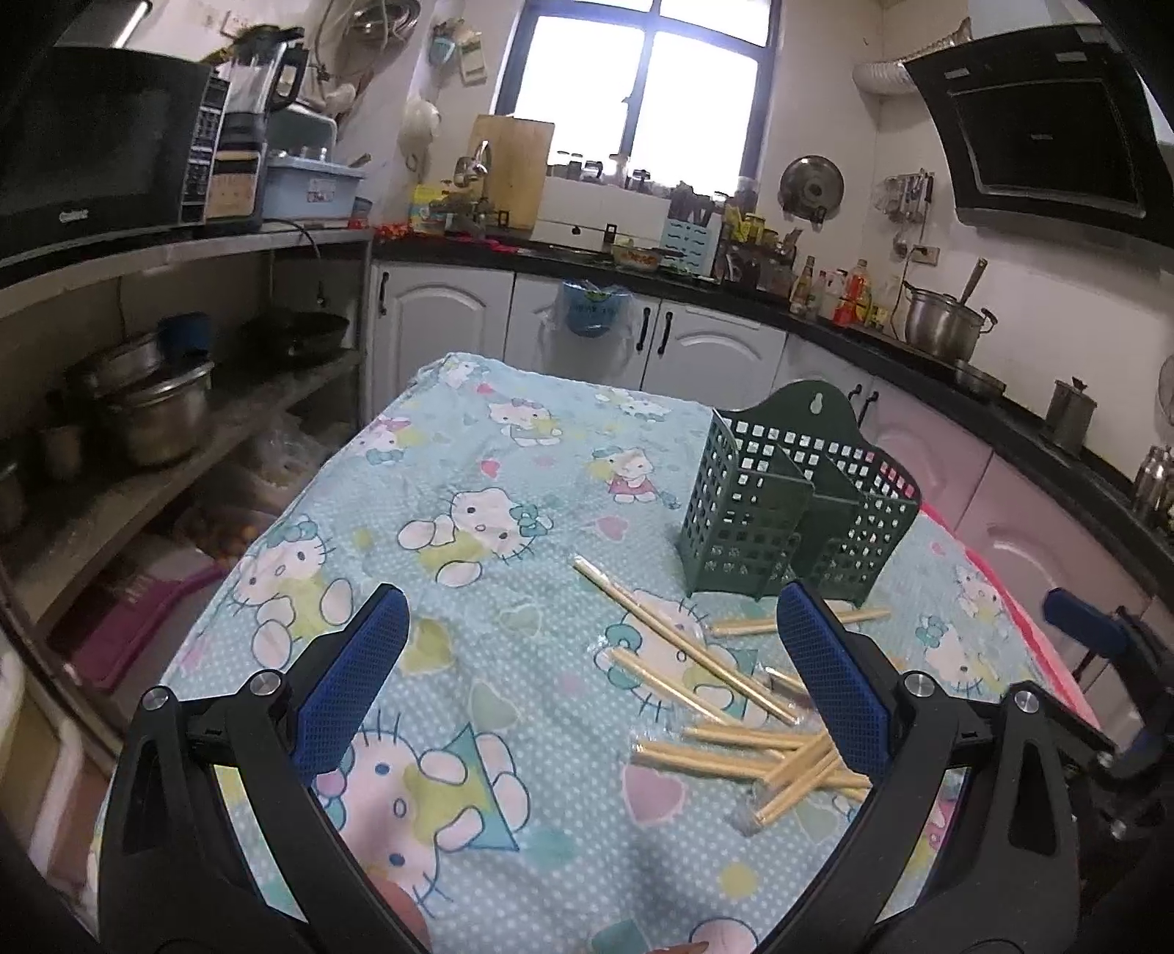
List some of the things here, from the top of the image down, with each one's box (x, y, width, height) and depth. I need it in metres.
- wooden cutting board: [467, 114, 88, 116], 1.385 m
- metal pot lid: [779, 155, 66, 70], 1.421 m
- stainless steel pot: [903, 282, 95, 81], 0.849 m
- green plastic basket: [677, 381, 244, 224], 0.278 m
- wrapped wooden chopsticks: [573, 556, 226, 169], 0.244 m
- wrapped wooden chopsticks: [707, 608, 185, 30], 0.285 m

